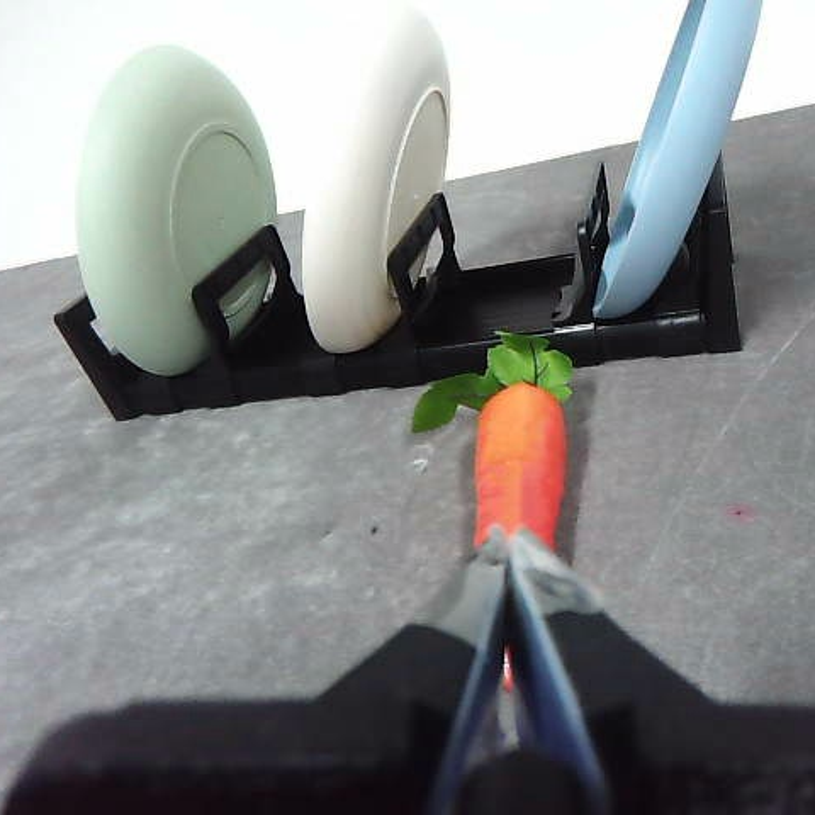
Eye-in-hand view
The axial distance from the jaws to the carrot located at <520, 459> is 0.167 m.
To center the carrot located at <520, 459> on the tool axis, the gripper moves 0.005 m right and 0.061 m down.
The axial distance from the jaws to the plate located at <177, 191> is 0.319 m.
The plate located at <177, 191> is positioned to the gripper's left.
